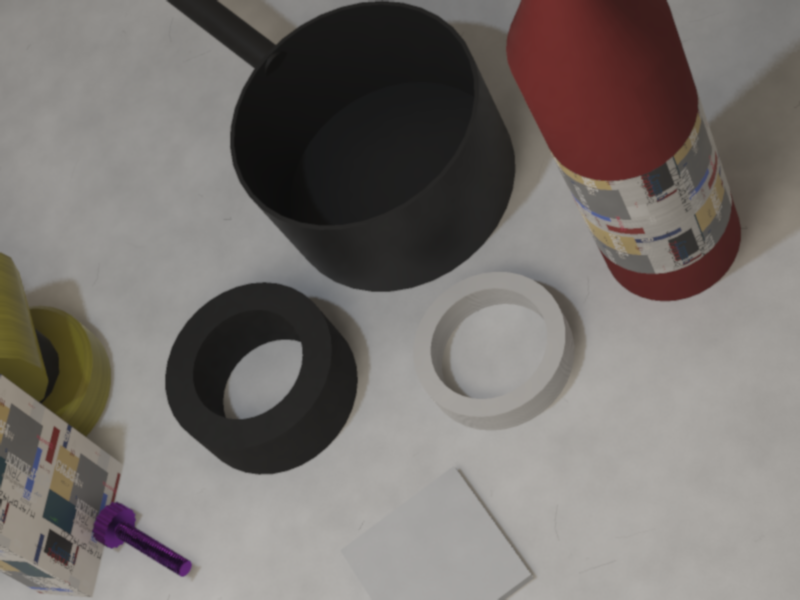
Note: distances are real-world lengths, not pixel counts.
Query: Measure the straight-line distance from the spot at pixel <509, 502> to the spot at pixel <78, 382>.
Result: 12.1 inches
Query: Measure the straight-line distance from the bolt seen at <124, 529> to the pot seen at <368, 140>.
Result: 12.4 inches
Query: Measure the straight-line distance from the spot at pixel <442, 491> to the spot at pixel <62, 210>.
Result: 15.4 inches
